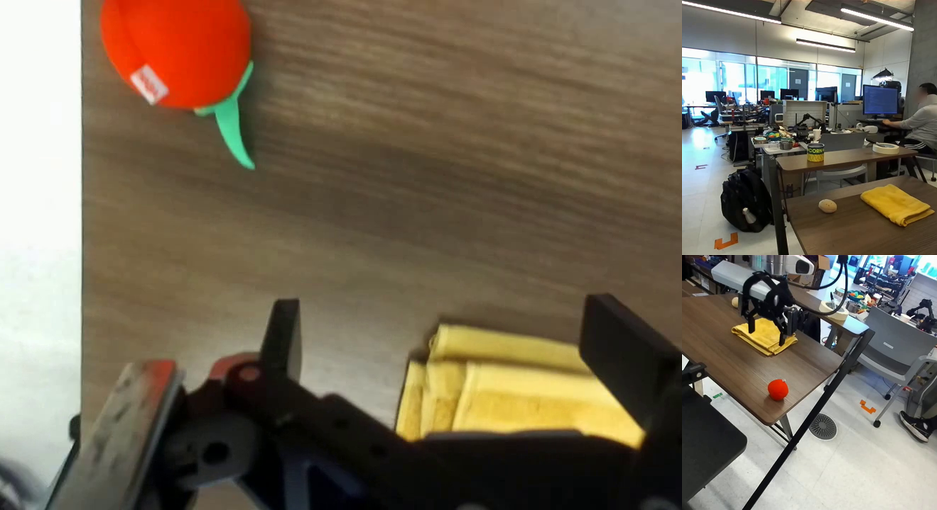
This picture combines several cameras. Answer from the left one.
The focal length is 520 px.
the depth at the red toy seen at (180, 52)? The red toy seen at (180, 52) has a depth from the camera of 18.1 centimetres.
in the picture how much farther away the towel seen at (524, 394) is than point (451, 155) Behind point (451, 155), at a greater camera distance, sits the towel seen at (524, 394), by 4.0 centimetres.
camera to point (463, 244) distance pls The picture puts point (463, 244) at a depth of 24.3 centimetres.
Would you say point (613, 60) lies more than 12 centimetres from where the camera is? (yes/no) Yes
